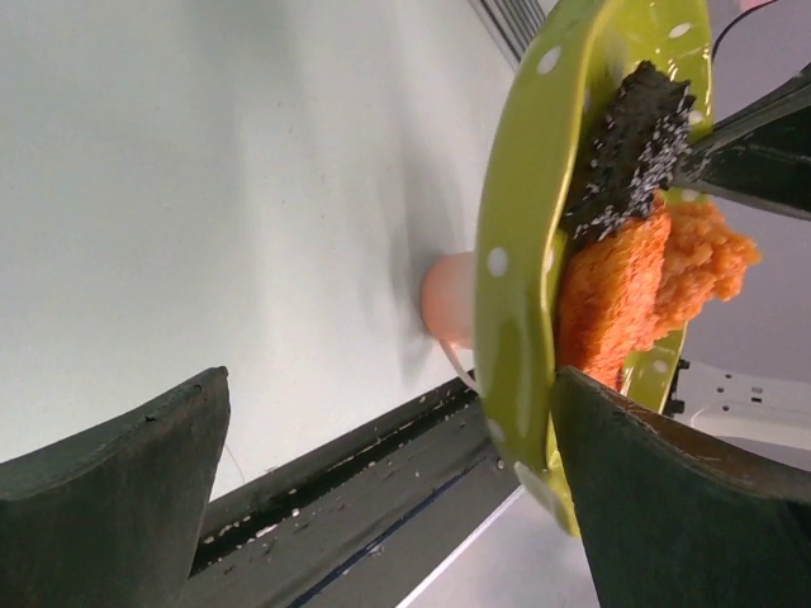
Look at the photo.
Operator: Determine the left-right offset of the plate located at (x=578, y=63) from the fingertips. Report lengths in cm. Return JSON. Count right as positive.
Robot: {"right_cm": 4.1}
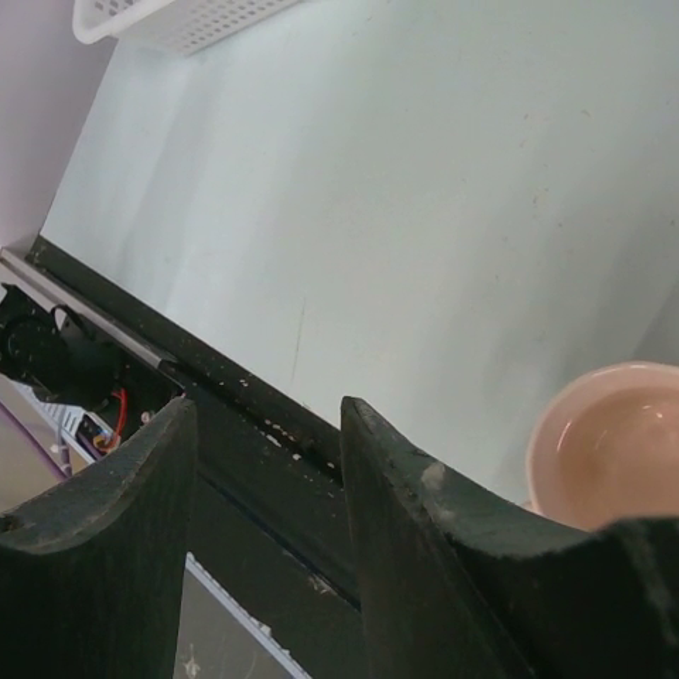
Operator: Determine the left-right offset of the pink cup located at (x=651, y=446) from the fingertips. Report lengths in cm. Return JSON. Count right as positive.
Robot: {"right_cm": 18.9}
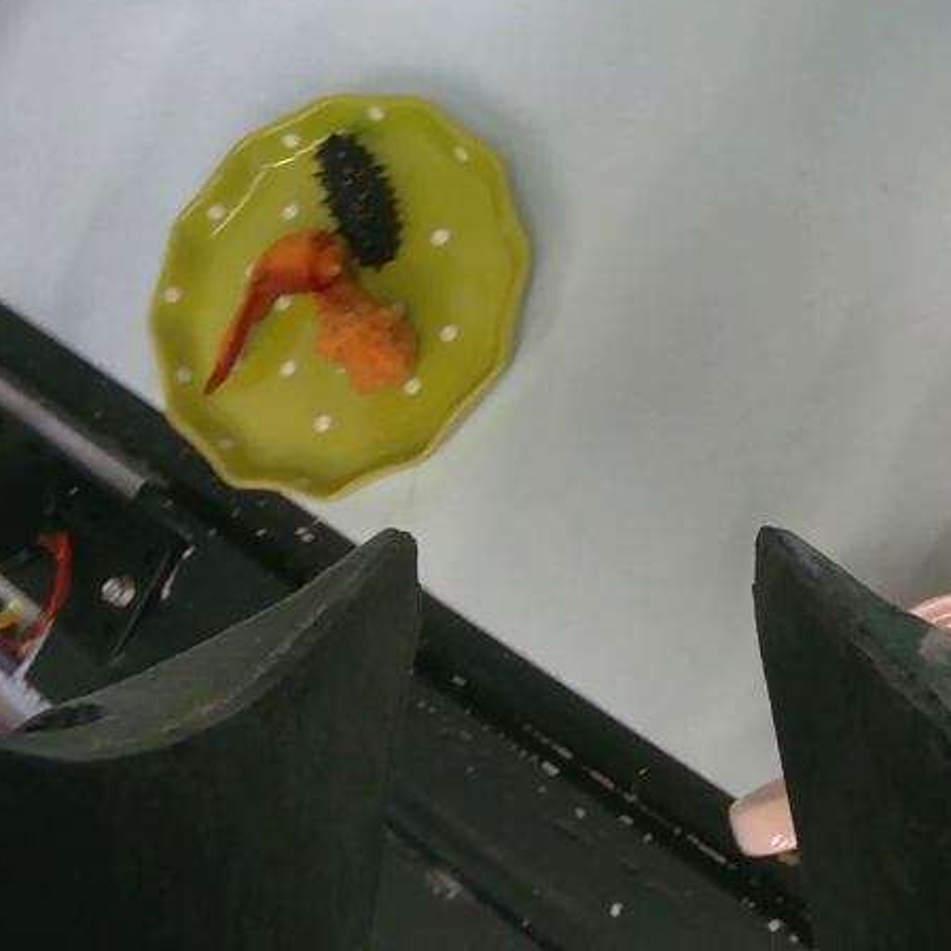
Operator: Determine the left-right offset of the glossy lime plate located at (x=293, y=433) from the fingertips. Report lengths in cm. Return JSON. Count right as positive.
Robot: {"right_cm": -13.9}
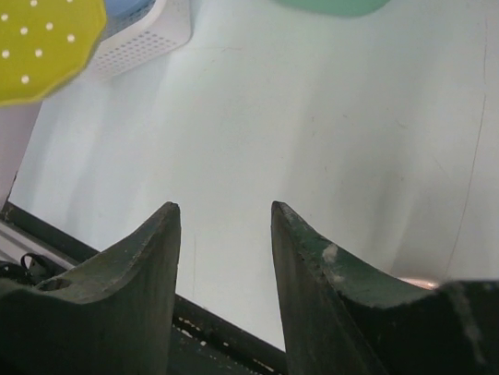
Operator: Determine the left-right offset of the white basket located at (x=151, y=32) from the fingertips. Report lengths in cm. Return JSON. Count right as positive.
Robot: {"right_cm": -9.1}
